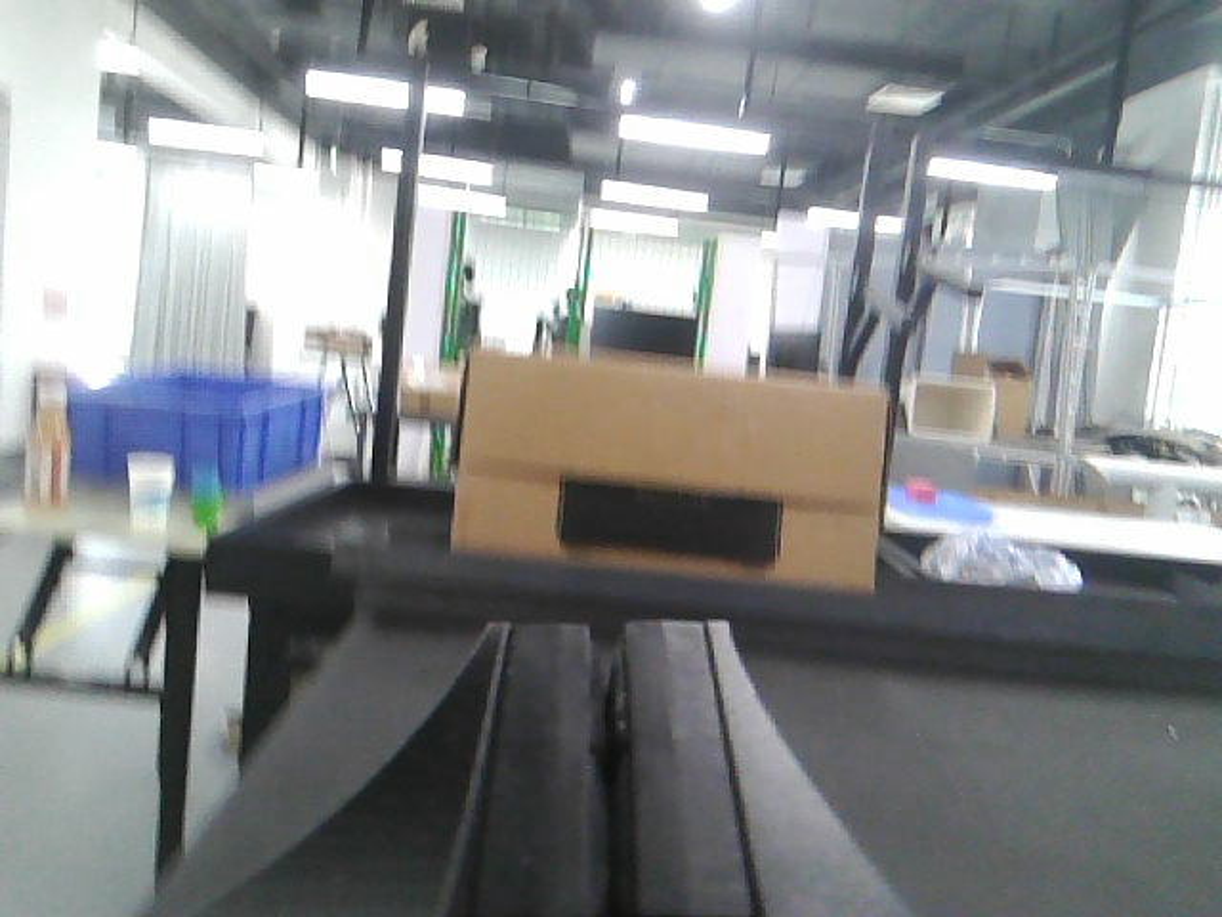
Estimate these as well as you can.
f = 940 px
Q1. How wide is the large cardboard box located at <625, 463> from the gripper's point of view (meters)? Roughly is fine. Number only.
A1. 0.21

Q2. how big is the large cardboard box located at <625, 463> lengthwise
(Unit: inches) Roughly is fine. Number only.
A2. 17

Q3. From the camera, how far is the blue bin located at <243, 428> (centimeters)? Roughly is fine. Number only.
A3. 146

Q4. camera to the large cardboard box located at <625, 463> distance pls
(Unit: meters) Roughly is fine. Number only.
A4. 0.98

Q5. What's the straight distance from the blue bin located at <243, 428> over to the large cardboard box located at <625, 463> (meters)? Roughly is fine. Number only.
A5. 0.74

